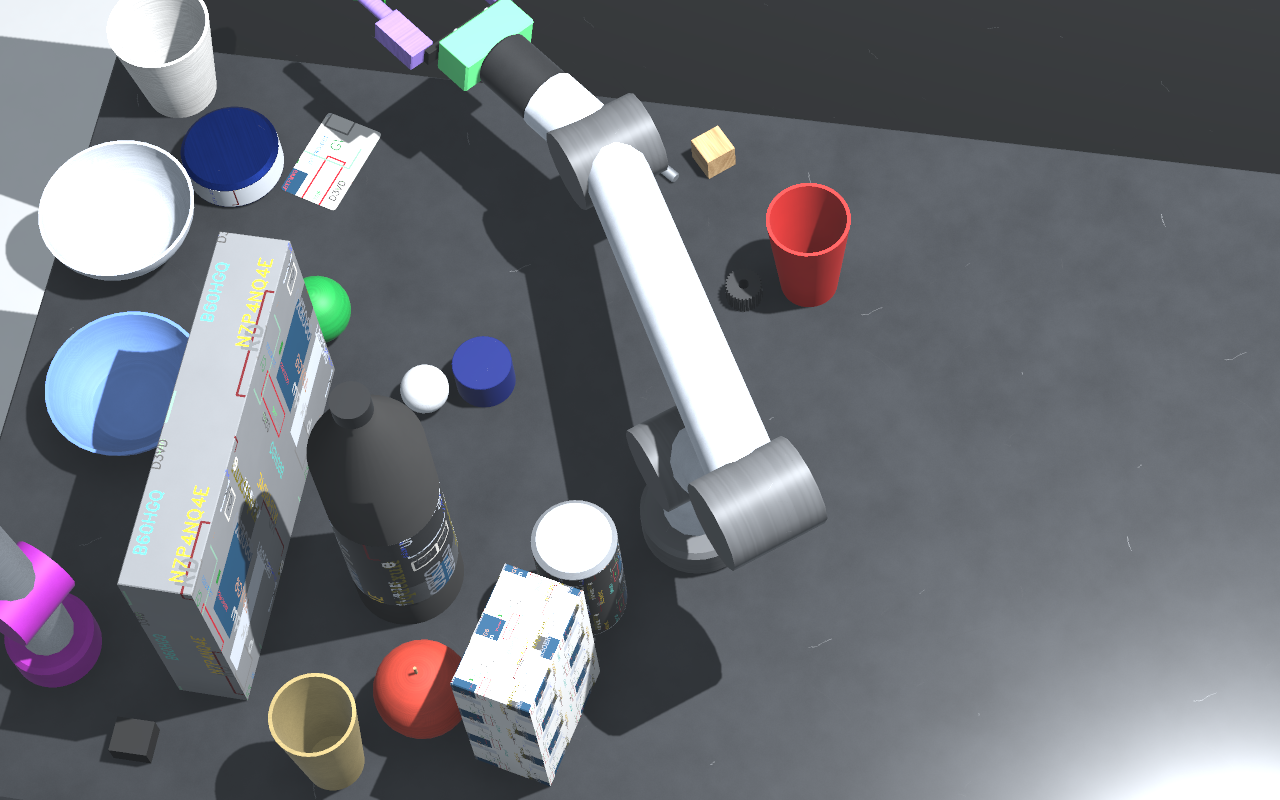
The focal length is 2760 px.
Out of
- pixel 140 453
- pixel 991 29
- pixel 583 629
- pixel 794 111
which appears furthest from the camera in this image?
pixel 794 111

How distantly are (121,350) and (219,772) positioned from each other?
1.257ft

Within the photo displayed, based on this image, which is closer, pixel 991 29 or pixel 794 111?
pixel 991 29

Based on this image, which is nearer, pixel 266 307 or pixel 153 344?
pixel 266 307

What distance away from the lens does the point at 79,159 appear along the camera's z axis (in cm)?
236.1

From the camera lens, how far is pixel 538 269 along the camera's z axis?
2.33m

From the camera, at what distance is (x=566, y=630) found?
2008 mm

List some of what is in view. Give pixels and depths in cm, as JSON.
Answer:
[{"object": "box", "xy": [527, 674], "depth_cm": 199.3}, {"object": "cube", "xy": [713, 152], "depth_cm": 234.3}]

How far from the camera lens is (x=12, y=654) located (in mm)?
2167

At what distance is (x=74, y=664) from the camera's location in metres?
2.16

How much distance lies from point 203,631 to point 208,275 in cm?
27.2

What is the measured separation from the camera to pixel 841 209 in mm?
2231

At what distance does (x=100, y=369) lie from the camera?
90.79 inches

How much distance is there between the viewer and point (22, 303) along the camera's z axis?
3.17 meters

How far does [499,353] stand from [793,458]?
0.41m

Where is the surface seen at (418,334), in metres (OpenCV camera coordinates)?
(-0.186, -0.055, 2.312)

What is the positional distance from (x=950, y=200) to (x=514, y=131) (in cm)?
38.2

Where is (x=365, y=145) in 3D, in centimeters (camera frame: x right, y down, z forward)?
(-23.9, -22.1, 239.9)
